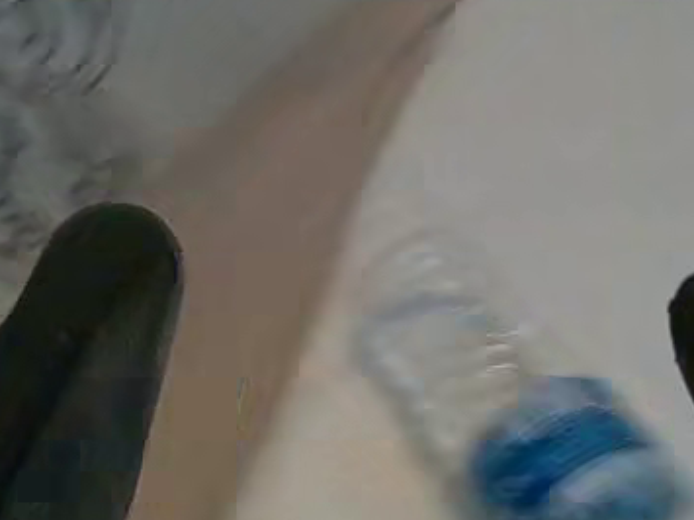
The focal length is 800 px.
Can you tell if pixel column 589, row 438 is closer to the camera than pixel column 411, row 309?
Yes.

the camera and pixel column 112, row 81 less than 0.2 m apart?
No.

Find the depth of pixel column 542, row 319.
0.397 m.

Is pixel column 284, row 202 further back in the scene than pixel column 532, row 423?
Yes.

